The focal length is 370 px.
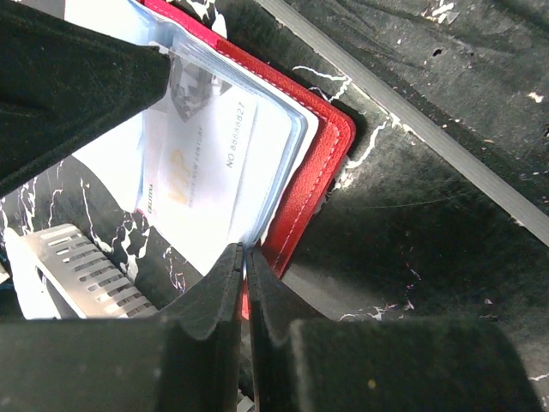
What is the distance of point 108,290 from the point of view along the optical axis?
0.718 feet

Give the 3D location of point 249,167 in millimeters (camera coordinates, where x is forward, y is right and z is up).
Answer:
(128, -9, 13)

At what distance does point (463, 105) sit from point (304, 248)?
70 mm

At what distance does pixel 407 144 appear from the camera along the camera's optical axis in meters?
0.11

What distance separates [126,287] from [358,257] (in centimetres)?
16.1

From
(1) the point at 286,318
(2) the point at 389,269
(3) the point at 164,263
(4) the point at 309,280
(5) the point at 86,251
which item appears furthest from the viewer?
(5) the point at 86,251

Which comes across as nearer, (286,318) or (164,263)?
(286,318)

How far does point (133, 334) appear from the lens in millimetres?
32

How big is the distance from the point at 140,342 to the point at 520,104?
10.7 centimetres

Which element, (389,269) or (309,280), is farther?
(309,280)

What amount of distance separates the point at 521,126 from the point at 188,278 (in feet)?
0.52

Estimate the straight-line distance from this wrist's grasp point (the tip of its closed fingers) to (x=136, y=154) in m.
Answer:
0.07

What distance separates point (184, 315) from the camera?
0.08m

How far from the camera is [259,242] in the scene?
142 millimetres

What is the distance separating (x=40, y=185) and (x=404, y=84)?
28.2 centimetres

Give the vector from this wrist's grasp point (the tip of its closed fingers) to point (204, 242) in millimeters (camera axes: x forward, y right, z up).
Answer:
(10, -18, 3)

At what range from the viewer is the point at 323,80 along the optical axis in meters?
0.11

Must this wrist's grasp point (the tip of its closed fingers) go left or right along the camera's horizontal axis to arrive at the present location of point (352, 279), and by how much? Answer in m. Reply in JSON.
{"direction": "right", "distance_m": 0.040}

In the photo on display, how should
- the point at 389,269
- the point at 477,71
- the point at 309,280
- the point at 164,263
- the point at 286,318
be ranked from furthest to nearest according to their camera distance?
1. the point at 164,263
2. the point at 309,280
3. the point at 389,269
4. the point at 477,71
5. the point at 286,318

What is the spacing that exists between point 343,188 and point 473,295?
1.92 inches

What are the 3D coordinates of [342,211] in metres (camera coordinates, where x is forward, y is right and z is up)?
(0.126, 0.023, -0.002)

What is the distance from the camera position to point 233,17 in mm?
126

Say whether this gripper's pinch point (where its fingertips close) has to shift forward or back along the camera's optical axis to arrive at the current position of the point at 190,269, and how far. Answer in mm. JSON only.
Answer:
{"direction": "forward", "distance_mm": 43}

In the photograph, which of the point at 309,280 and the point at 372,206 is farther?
the point at 309,280

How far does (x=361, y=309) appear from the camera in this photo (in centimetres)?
13.5

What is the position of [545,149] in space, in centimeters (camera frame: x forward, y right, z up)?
(9.8, 6.9, 1.4)

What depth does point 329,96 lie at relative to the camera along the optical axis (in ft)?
0.38
